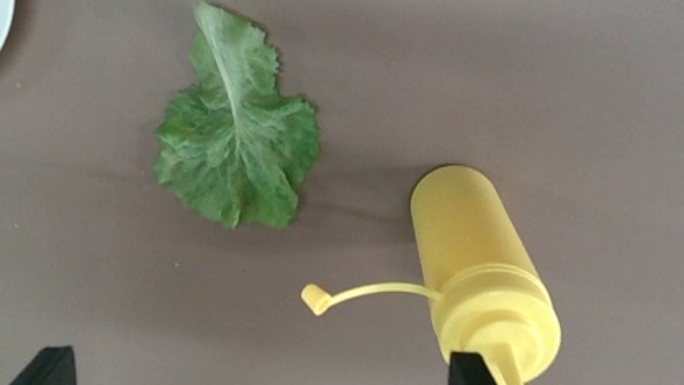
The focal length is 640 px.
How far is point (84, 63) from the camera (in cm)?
45.7
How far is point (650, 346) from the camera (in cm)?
50.9
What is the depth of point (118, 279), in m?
0.52
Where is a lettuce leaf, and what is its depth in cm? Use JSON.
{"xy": [236, 136], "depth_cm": 45.0}
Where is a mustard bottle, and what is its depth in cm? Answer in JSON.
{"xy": [481, 269], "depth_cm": 32.4}
